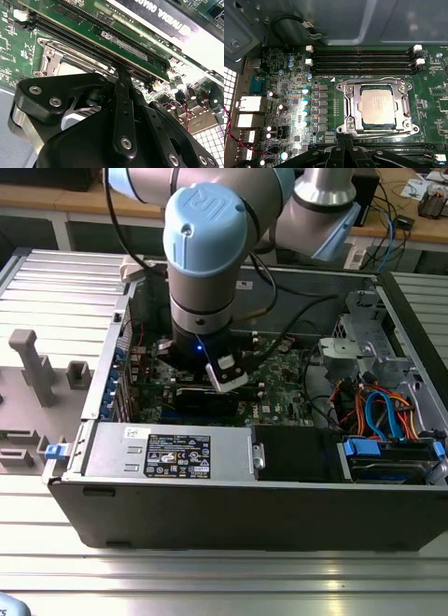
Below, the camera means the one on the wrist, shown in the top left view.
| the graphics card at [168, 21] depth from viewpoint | 0.054 m. |
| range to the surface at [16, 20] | 0.119 m. |
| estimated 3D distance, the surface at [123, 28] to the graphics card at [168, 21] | 0.079 m. |
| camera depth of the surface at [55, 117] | 0.067 m. |
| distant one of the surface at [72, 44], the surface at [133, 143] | The surface at [72, 44]. |
